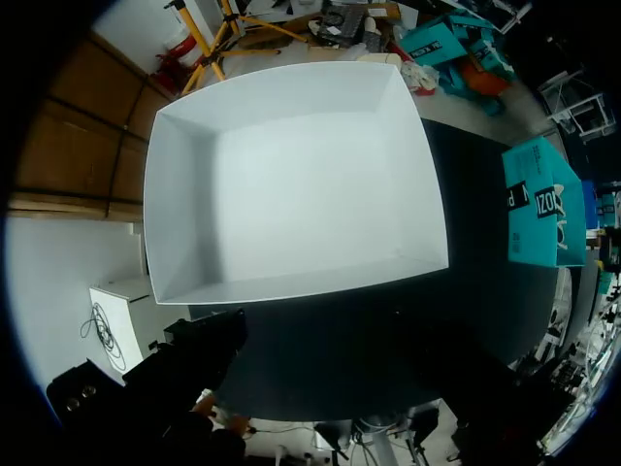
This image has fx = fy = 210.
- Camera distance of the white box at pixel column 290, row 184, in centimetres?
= 34.2
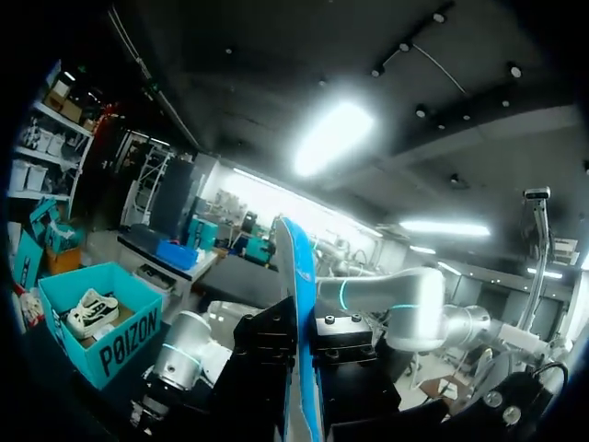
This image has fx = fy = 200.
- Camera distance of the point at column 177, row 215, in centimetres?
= 146.5
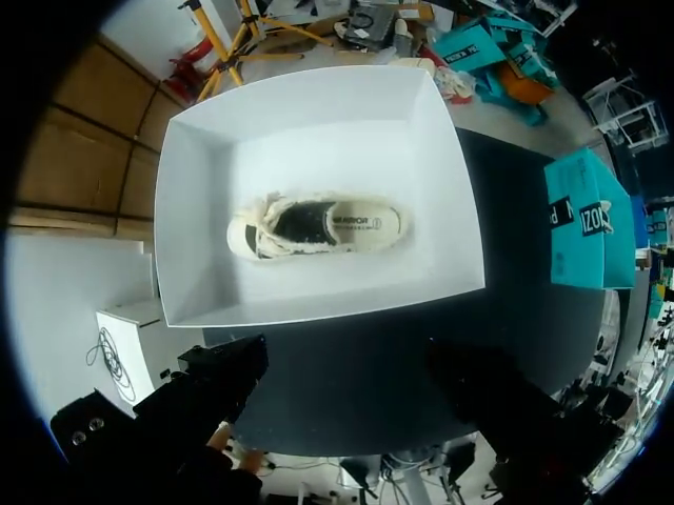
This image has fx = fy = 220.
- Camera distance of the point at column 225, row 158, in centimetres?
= 33.7
